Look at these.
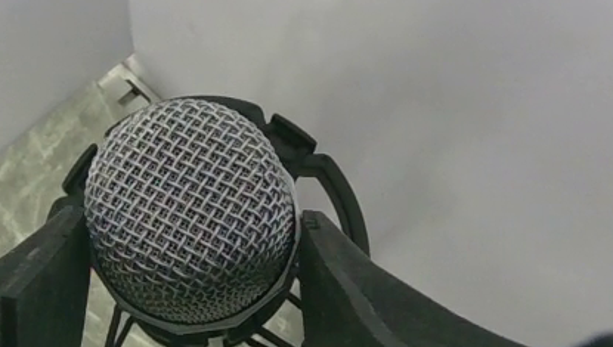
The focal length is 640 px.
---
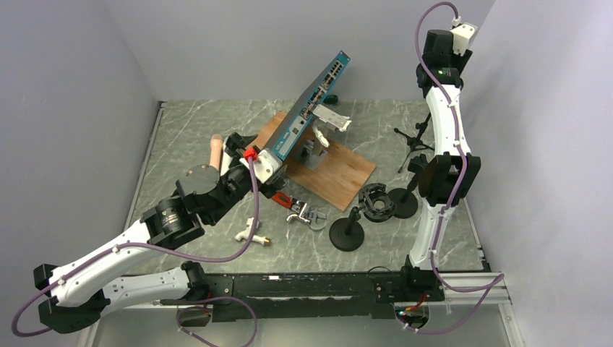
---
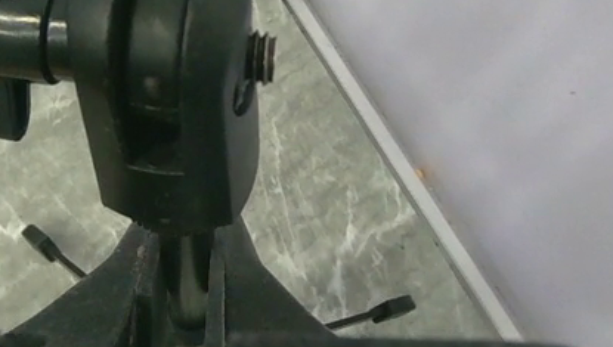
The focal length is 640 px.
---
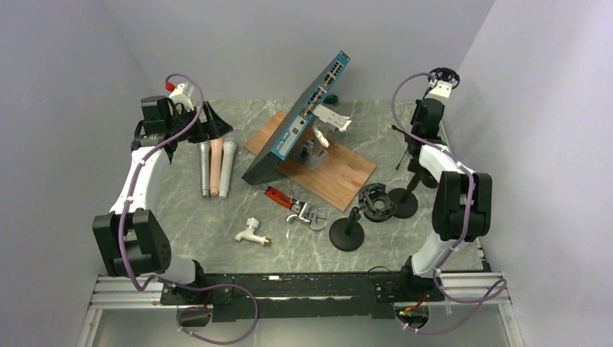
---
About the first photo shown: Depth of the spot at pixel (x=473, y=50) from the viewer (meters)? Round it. About 0.27m
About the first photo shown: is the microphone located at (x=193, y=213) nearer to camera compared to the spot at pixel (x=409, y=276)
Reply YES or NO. YES
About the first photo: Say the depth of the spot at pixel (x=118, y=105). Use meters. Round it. About 0.49m
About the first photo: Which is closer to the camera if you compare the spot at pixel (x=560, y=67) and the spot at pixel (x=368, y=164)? The spot at pixel (x=560, y=67)
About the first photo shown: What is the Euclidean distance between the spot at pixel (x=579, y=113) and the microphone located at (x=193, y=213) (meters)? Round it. About 0.18m
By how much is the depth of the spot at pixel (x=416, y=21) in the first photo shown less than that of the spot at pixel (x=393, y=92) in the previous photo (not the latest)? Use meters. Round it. 0.14m
